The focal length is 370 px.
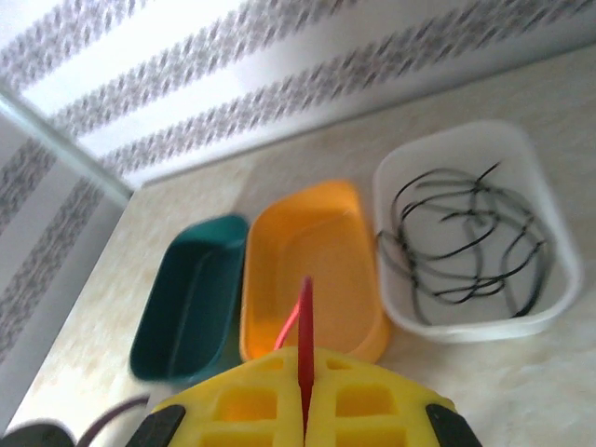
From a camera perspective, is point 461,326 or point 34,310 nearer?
point 461,326

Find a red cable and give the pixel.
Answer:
(304, 316)

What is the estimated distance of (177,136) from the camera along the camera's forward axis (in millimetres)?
793

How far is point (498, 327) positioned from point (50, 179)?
92.4 cm

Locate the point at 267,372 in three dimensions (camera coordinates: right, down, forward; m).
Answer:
(-0.006, 0.030, 0.077)

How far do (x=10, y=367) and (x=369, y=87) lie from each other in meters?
0.854

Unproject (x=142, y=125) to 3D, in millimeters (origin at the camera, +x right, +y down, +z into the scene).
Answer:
(-333, -219, 782)

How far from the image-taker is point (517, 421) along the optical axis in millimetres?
300

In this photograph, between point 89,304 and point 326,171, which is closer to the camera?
point 326,171

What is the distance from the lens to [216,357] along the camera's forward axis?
0.412 meters

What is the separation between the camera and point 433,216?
0.451 metres

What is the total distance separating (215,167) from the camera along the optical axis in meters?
0.801

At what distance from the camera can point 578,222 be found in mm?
366

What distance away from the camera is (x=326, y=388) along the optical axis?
0.070 m

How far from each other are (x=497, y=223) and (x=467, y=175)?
8.1 centimetres

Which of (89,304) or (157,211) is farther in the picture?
(157,211)

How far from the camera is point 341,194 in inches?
19.32

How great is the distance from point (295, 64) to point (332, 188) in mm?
259
